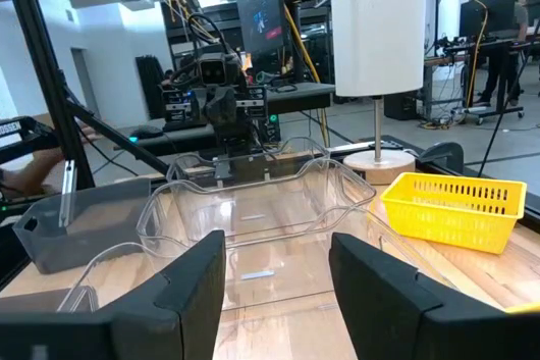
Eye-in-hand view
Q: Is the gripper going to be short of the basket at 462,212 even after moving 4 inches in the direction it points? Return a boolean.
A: True
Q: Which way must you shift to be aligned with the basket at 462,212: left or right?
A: Right
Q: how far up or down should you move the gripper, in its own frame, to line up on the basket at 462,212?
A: Down 4.3 inches
